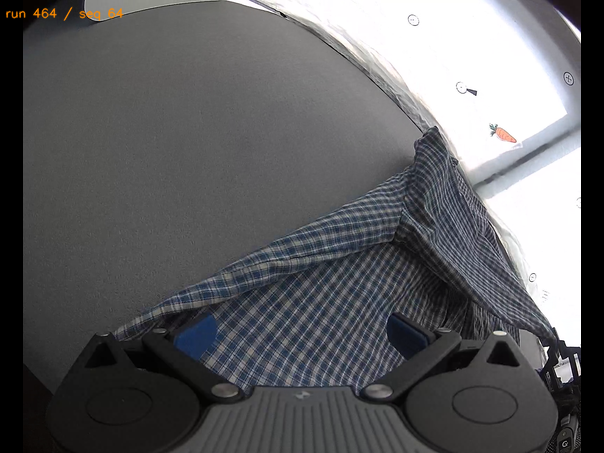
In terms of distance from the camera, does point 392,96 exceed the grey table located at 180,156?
Yes.
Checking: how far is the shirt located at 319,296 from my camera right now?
23.2cm.
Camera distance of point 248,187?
23.5cm.
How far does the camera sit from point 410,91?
49.9cm.
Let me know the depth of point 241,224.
21.9cm.
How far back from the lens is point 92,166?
16.3cm.
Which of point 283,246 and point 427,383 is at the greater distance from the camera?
Point 283,246.
